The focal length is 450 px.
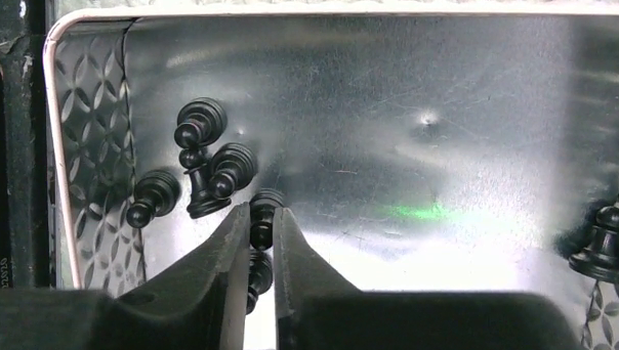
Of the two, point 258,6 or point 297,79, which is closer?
point 258,6

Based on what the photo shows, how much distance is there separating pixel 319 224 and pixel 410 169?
0.039m

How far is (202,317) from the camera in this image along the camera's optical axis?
2.62 inches

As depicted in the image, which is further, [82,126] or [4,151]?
[4,151]

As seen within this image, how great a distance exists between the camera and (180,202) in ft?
0.540

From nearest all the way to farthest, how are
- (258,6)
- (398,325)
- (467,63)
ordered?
(398,325), (258,6), (467,63)

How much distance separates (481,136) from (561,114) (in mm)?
26

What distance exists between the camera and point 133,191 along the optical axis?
161 millimetres

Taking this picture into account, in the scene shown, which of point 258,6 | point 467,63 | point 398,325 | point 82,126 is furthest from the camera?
point 467,63

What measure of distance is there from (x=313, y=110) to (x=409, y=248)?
2.48 inches

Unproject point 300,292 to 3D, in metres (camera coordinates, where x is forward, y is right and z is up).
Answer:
(0.078, -0.002, -0.020)

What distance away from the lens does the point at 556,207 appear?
0.162 metres

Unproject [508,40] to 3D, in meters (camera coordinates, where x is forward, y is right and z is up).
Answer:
(0.143, 0.062, 0.042)

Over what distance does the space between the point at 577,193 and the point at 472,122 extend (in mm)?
45

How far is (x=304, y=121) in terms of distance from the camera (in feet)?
0.505

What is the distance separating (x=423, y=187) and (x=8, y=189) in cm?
15.9

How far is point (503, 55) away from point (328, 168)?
0.067m

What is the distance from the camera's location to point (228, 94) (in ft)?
0.498

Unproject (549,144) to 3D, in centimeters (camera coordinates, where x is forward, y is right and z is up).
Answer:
(15.4, 8.0, 1.0)

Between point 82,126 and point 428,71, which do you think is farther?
point 428,71

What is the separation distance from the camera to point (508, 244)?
16.7 cm

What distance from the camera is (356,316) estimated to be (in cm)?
3.3

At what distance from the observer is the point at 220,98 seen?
15.2cm
